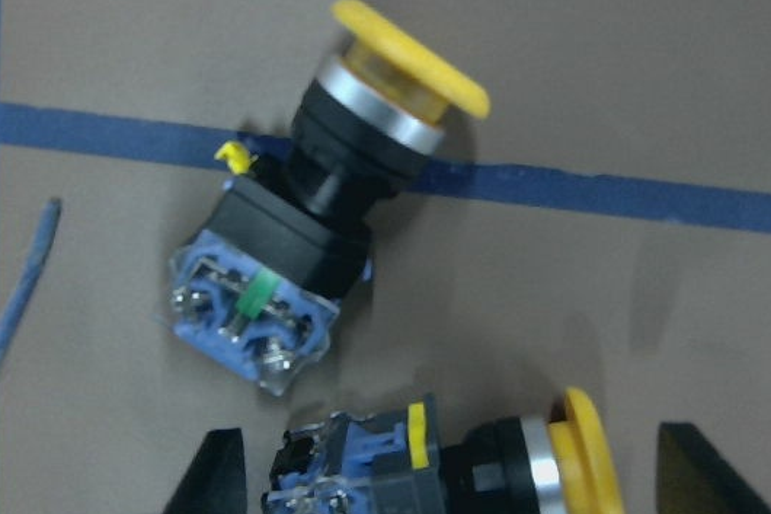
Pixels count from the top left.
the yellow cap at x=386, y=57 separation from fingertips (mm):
91
